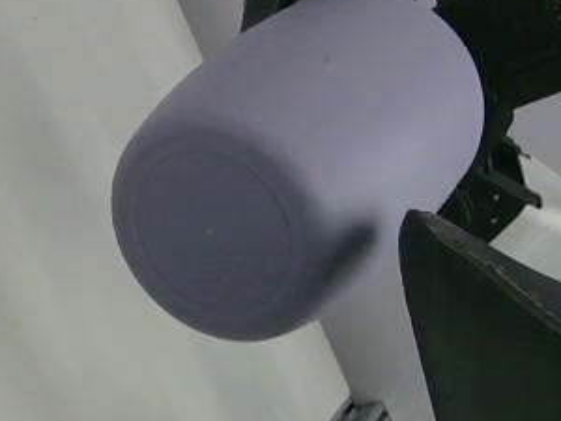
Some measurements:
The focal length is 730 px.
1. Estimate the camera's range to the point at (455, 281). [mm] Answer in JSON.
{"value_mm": 123}
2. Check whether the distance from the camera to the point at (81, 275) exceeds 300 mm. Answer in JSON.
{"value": true}
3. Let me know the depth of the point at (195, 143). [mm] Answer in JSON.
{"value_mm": 147}
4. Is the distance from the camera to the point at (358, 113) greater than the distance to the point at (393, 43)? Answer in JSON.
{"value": false}
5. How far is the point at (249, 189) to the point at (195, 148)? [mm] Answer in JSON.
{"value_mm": 14}
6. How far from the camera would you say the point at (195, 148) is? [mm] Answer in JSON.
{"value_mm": 148}
